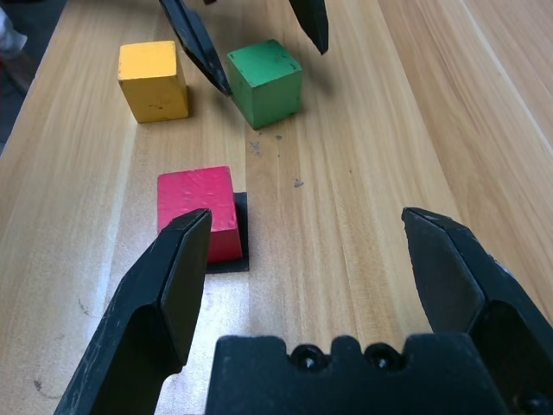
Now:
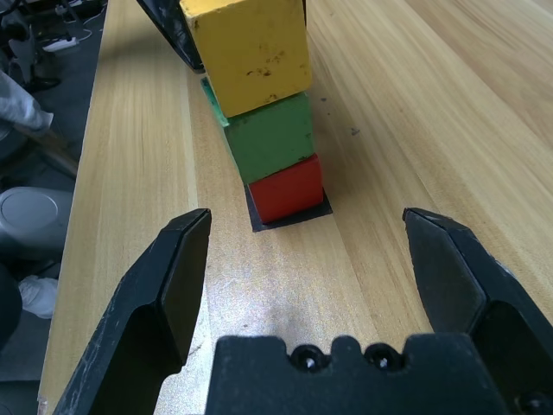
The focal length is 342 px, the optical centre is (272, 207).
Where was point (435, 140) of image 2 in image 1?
[370, 212]
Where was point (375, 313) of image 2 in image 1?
hidden
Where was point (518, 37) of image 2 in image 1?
[483, 117]
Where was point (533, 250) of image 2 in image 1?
hidden
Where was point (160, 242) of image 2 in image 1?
on the gripper
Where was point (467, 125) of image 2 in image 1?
[405, 203]
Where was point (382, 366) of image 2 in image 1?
on the gripper
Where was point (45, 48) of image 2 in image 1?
out of view
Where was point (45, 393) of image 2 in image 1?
out of view
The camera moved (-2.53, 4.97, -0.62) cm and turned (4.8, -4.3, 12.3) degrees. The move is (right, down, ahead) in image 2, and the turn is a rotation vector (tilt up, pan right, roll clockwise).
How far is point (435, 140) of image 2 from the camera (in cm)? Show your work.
Match in image 1: (370, 212)
Lens distortion: small
With the camera's turn undone = (370, 212) rotated by (-4.8, 4.3, -12.3) degrees = (400, 217)
Parallax in y = 217 − 140 = 77 px
Pixels from centre = 217 − 207 = 10 px
Depth = (focal length × move down − pixels from centre × move ahead) / parallax = (342 × 4.97 − 10 × (-0.62)) / 77 = (1699.74 − (-6.2)) / 77 = 1705.94 / 77 = 22.2 cm
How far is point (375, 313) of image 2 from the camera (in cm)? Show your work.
Match in image 1: hidden, so can't triangulate
Depth by eye ≈ 16.4 cm
